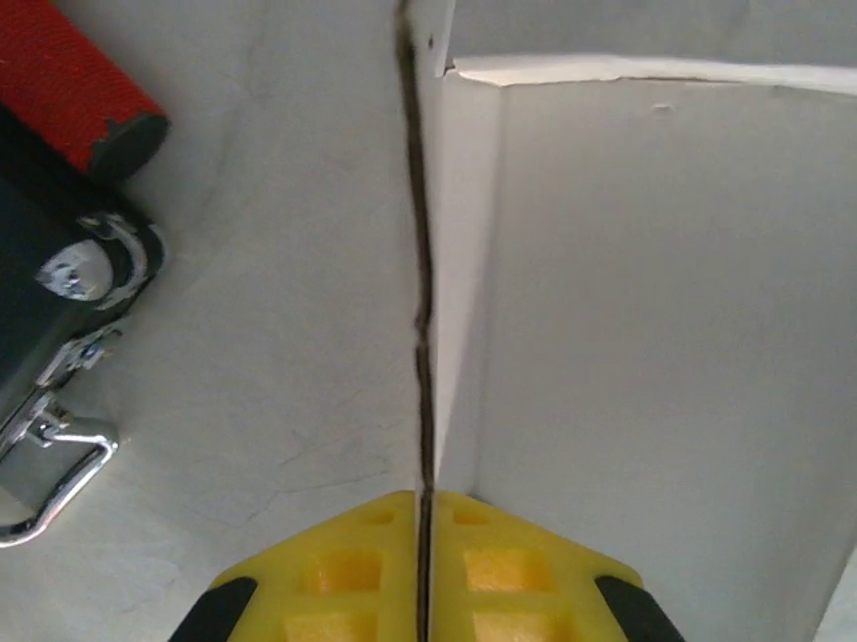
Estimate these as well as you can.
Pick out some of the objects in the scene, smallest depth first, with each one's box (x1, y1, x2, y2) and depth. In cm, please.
black case: [0, 106, 165, 459]; 17.4 cm
red cylinder: [0, 0, 169, 182]; 18.1 cm
white cardboard box: [423, 36, 857, 642]; 21.8 cm

